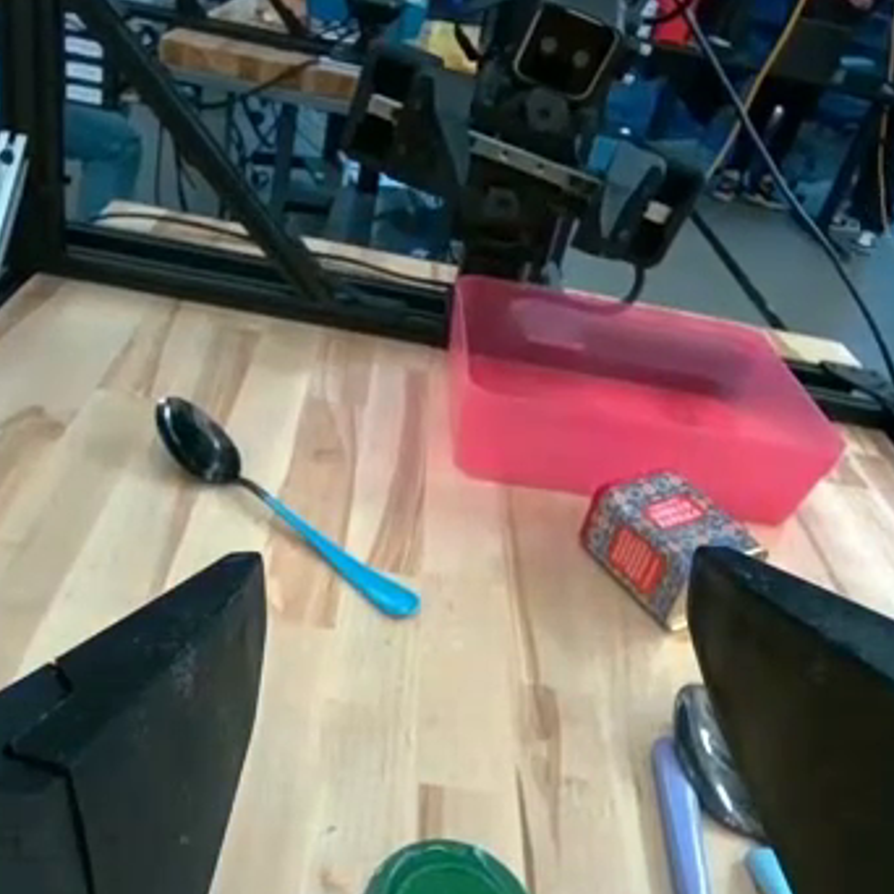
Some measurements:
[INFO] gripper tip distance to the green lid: 5 inches
